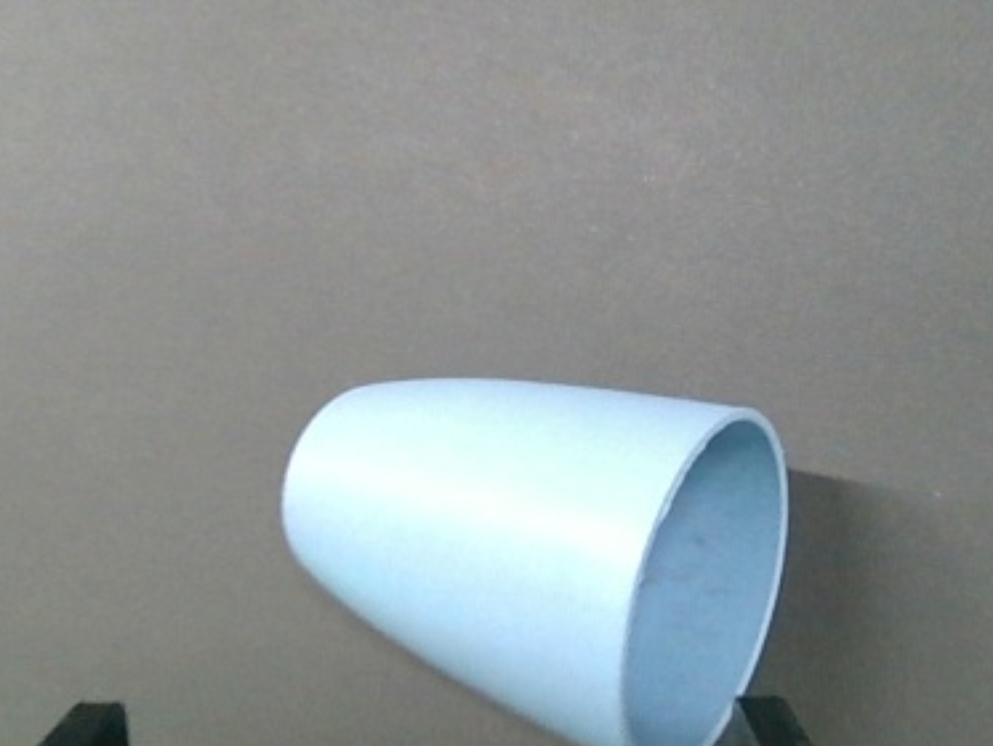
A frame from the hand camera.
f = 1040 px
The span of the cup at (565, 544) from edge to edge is 7.0 centimeters.
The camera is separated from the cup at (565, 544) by 19.6 centimeters.
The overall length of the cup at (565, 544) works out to 11.8 centimeters.
